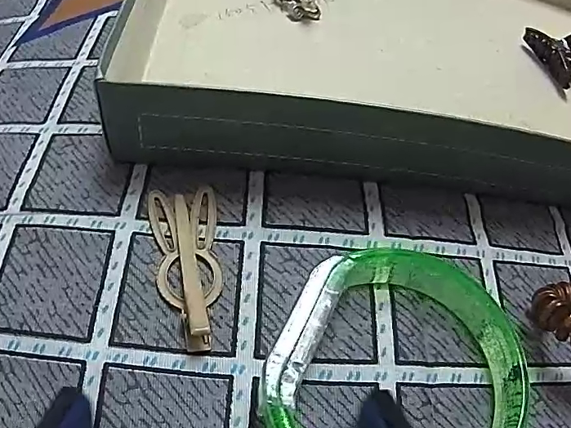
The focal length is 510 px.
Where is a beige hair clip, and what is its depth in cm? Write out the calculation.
Pixel: (185, 229)
Opposite edges: (157, 272), (219, 268)
Apparent size = √((219 − 157)² + (272 − 268)²) = 62 px
Real size ≈ 1.8 cm
Distance = focal length × real size ÷ apparent size = 510 × 1.8 ÷ 62 = 14.8 cm
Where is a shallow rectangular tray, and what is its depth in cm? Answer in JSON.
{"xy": [417, 78], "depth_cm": 19.7}
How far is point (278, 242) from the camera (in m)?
0.153
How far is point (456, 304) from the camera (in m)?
0.140
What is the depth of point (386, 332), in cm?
13.8
